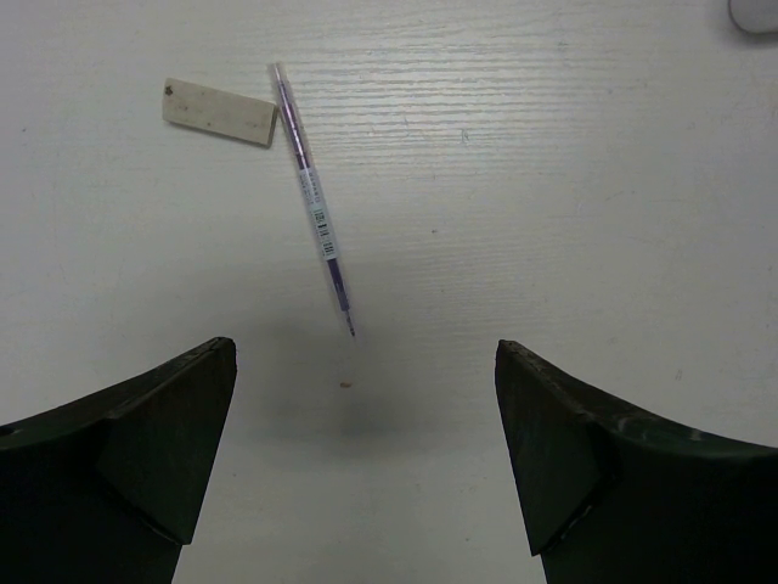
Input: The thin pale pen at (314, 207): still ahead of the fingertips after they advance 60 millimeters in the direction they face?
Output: yes
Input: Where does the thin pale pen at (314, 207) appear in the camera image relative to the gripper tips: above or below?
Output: above
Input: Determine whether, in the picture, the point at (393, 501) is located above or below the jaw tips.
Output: below
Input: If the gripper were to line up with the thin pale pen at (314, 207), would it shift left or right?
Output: left
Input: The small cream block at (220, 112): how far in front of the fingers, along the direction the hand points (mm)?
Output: 136
